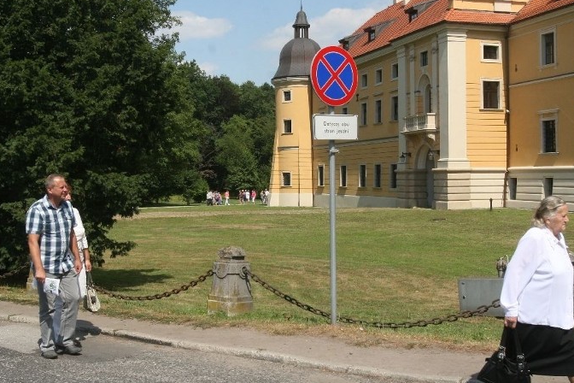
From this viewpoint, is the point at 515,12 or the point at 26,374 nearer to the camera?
the point at 26,374

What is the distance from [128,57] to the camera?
58.2 feet

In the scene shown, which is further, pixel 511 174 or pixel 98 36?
pixel 511 174

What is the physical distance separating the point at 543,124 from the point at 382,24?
2156 centimetres

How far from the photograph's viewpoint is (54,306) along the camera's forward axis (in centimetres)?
875

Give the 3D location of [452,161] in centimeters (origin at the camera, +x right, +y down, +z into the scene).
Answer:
(995, -182, 4717)

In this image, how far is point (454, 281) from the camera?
20301 mm

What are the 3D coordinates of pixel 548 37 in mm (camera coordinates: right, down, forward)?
(14924, -8788, 44618)

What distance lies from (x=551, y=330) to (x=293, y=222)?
38.0 metres

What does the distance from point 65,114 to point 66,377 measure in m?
9.59

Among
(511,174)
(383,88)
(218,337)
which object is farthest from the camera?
(383,88)

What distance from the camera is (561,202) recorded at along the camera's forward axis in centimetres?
645

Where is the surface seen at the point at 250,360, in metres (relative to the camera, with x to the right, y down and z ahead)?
(-0.39, 1.80, 8.41)

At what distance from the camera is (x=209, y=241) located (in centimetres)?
3447

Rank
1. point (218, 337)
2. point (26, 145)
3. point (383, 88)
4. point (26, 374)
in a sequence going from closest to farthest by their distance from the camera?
point (26, 374)
point (218, 337)
point (26, 145)
point (383, 88)

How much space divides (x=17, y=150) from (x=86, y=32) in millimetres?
3389

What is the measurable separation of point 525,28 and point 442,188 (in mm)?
10615

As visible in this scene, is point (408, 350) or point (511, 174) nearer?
point (408, 350)

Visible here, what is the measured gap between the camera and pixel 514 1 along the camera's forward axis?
48.7 m

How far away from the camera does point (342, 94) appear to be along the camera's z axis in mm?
10008

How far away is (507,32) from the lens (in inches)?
1892

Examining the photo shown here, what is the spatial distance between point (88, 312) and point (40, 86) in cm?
643

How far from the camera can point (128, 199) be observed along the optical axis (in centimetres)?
1706
